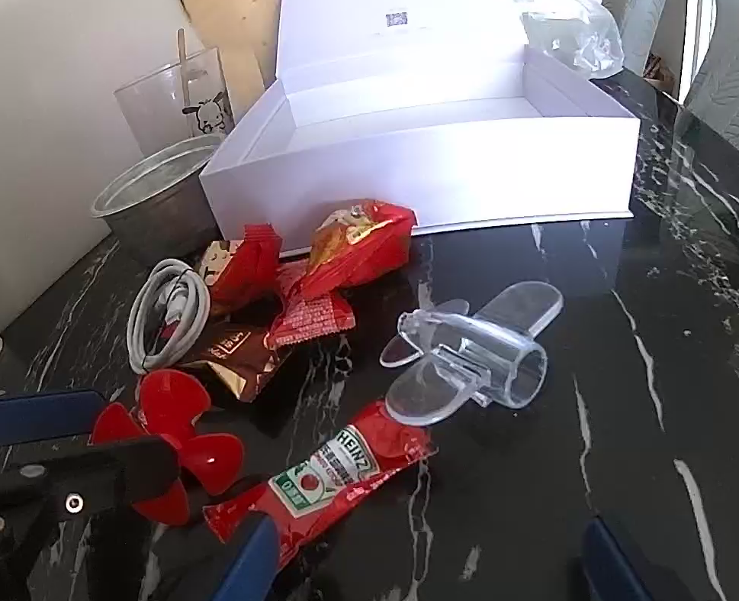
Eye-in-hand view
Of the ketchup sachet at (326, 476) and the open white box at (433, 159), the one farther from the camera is the open white box.
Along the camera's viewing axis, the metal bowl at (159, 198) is 235 mm out.
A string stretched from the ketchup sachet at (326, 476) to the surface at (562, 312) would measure 115 mm.
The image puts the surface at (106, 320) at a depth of 255 mm.
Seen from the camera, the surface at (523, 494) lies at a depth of 128 mm.
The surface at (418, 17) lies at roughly 379 mm from the camera.
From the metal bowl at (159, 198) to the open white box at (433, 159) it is 145 mm.
